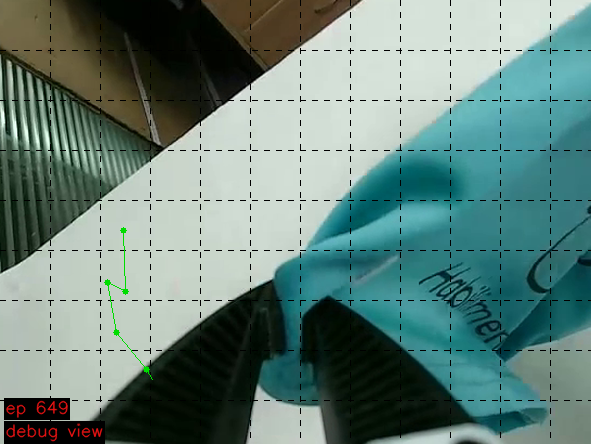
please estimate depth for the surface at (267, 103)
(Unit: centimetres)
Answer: ~51.4 cm
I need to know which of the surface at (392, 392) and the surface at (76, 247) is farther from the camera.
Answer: the surface at (76, 247)
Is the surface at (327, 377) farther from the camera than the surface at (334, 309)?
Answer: no
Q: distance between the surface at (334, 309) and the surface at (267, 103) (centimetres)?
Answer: ~41.9 cm
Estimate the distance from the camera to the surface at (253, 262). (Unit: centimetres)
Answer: ~45.5 cm
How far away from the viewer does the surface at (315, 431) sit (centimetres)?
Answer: ~37.3 cm
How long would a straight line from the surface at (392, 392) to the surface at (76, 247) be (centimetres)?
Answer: ~57.4 cm
